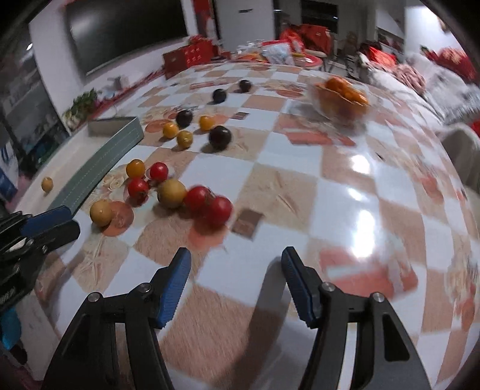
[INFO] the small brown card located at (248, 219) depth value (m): 0.144
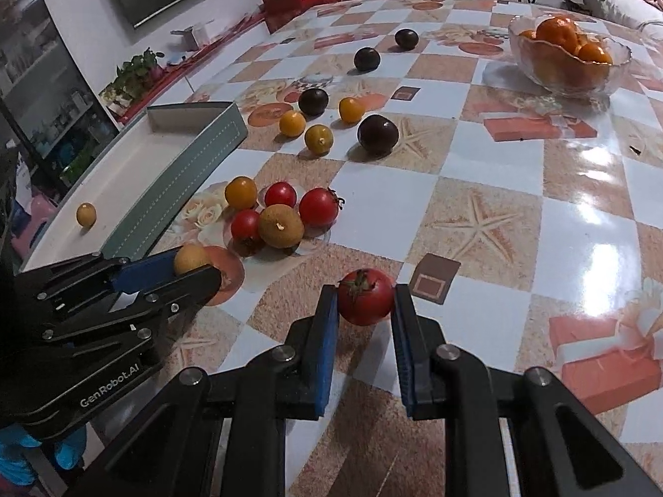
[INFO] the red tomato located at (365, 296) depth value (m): 0.103
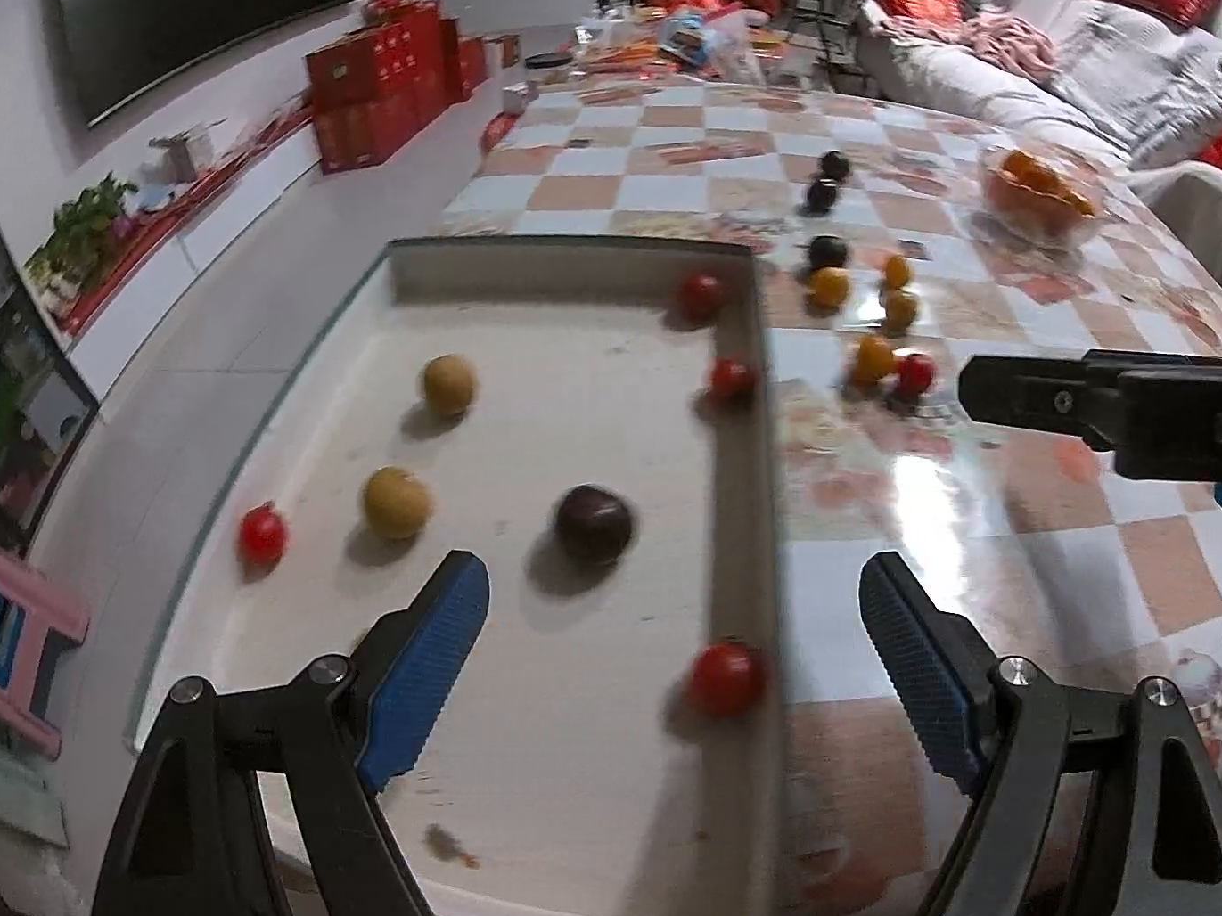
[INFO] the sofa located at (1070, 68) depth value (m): 1.330
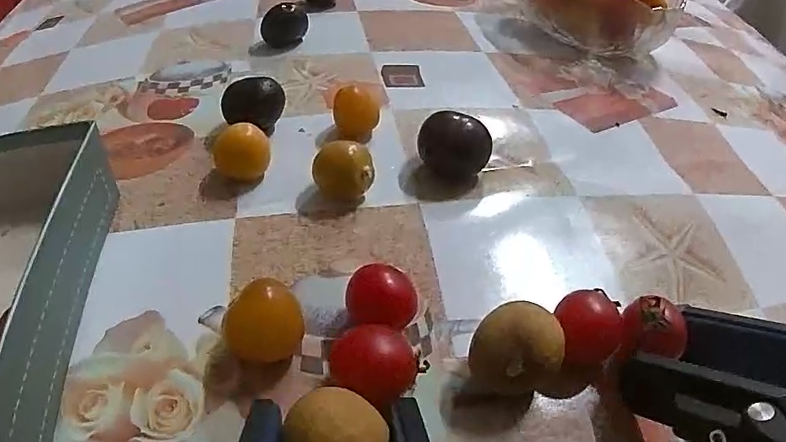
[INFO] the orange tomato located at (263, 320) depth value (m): 0.128
